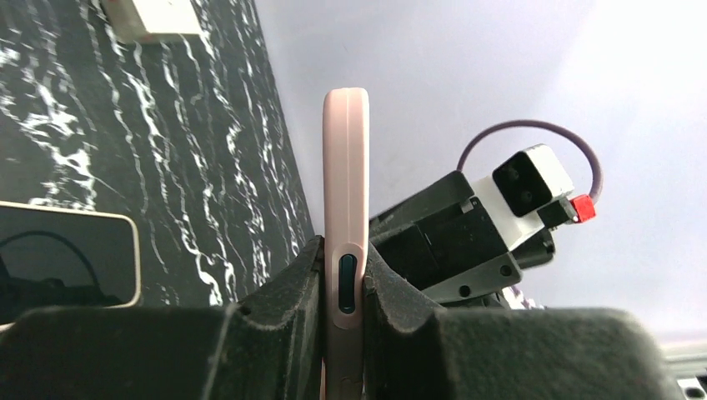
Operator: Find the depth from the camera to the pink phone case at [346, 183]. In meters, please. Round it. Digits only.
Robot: 0.10
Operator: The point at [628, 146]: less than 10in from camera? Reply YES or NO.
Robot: NO
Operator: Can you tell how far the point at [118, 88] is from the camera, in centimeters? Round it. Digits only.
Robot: 34
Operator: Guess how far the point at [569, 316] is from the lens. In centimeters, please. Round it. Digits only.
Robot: 3
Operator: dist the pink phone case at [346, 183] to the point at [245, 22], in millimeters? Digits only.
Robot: 675
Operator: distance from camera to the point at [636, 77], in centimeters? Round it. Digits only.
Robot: 64
